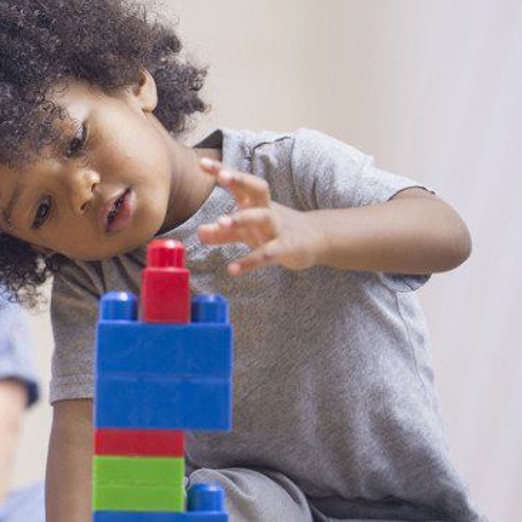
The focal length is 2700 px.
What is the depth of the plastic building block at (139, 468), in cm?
190.2
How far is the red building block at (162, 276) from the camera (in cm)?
190.4
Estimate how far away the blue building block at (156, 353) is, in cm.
189.6
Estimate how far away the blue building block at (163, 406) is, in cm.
189.7
